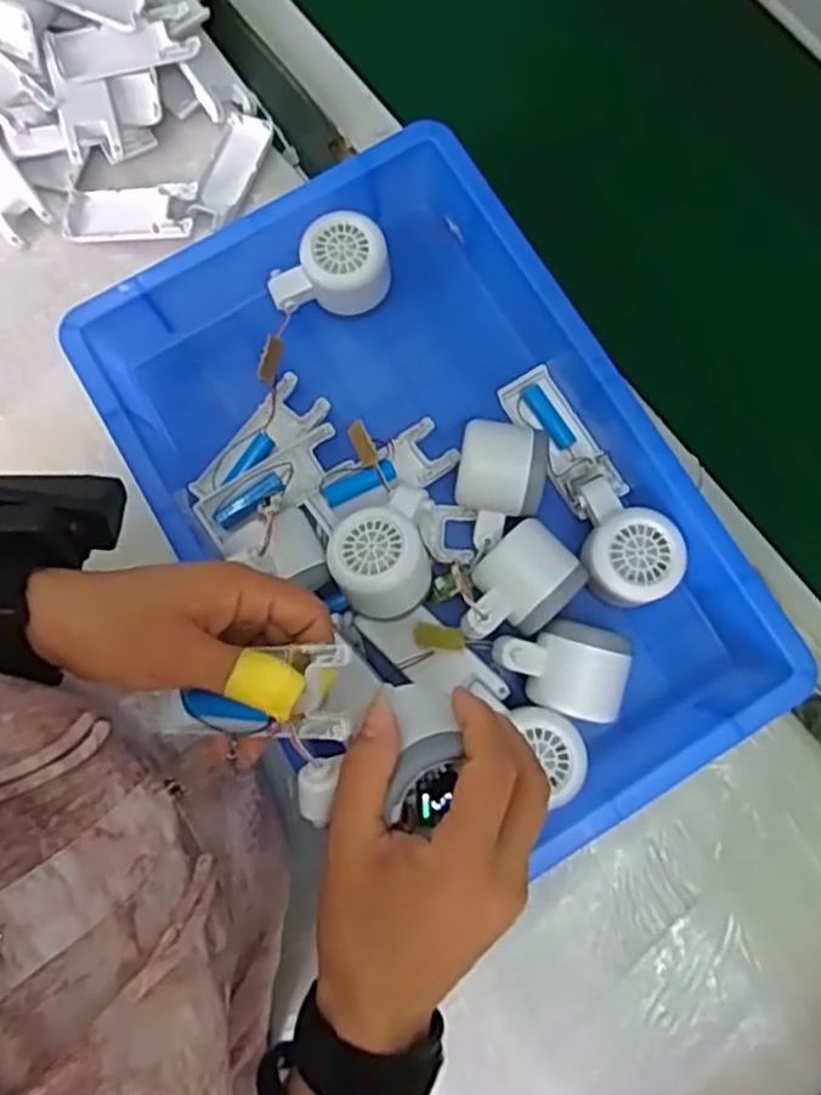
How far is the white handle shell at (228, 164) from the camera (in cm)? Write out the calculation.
Opposite edges: (261, 118), (207, 226)
Real size ≈ 9.1 cm
Apparent size = √((261 - 207)² + (226 - 118)²) = 121 px
Focal length ≈ 800 px
Distance = focal length × real size / apparent size = 800 × 9.1 / 121 = 60.2 cm
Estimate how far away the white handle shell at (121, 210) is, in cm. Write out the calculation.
Opposite edges: (64, 217), (193, 214)
Real size ≈ 9.5 cm
Apparent size = √((193 - 64)² + (217 - 214)²) = 129 px
Distance = focal length × real size / apparent size = 800 × 9.5 / 129 = 58.9 cm
